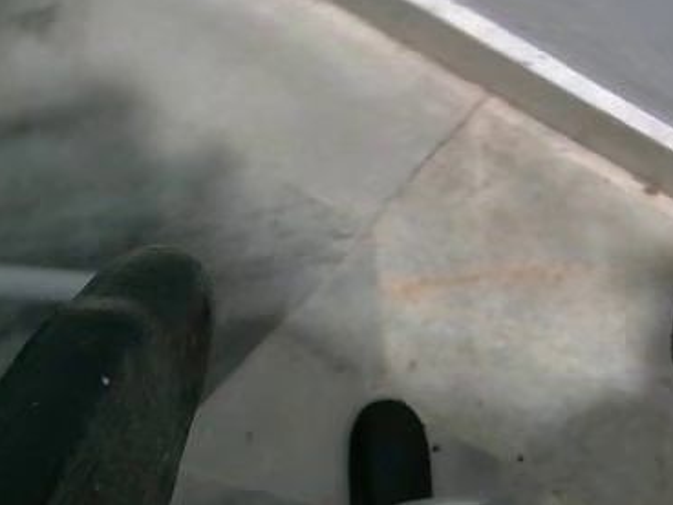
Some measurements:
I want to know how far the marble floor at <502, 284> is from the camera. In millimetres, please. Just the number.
674

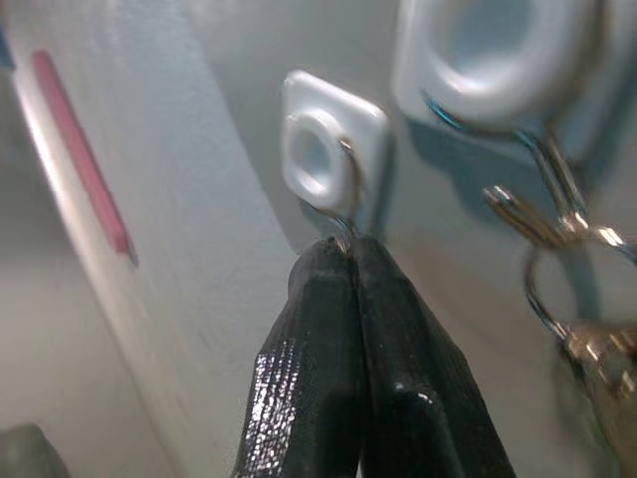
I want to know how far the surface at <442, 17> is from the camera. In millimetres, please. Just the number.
74

